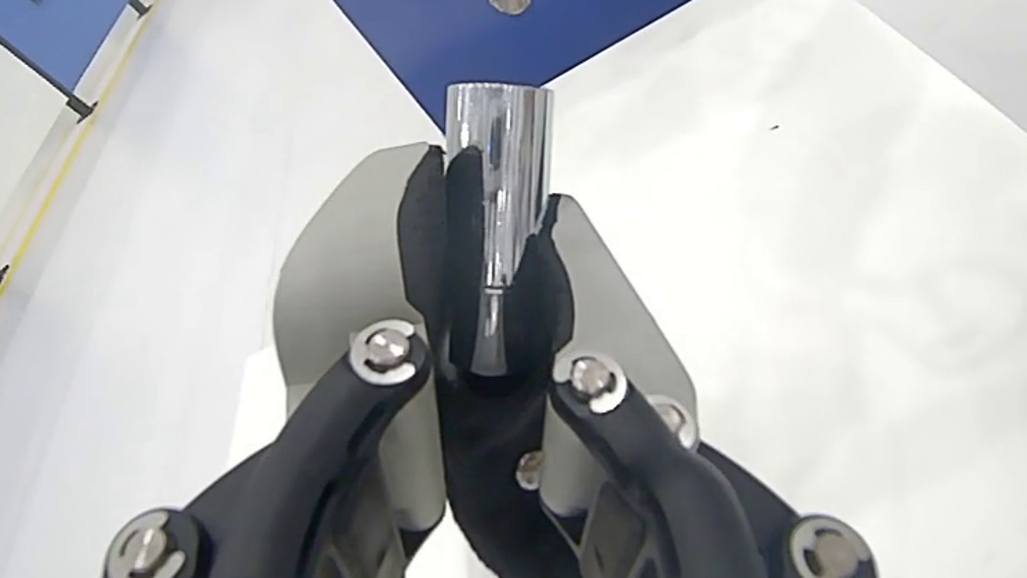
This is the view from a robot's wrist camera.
Input: How much is the width of the chrome cylinder? Tell me briefly.
Output: Somewhere near 1.6 centimeters.
Input: From the image, estimate how long the chrome cylinder really is. Tell me briefly.
Output: I'd say 5.1 centimeters.
